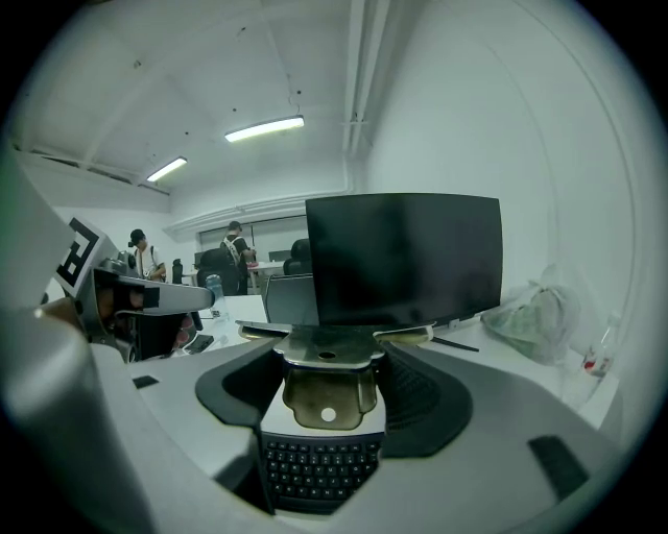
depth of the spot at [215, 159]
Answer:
106.9 inches
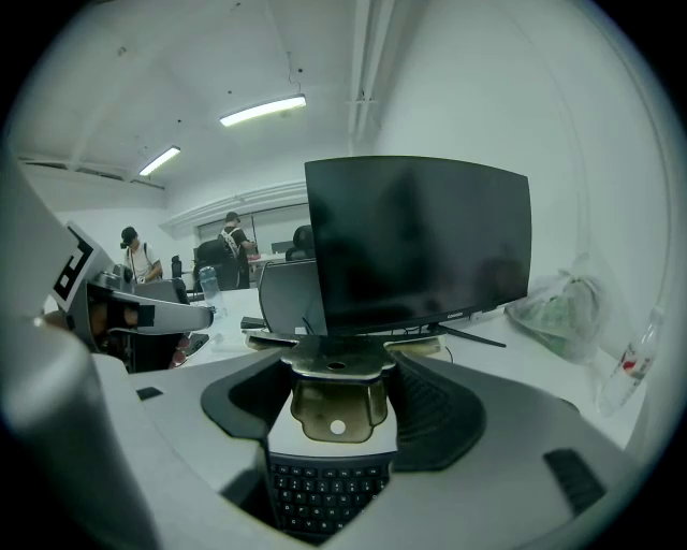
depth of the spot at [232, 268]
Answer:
45.8 inches
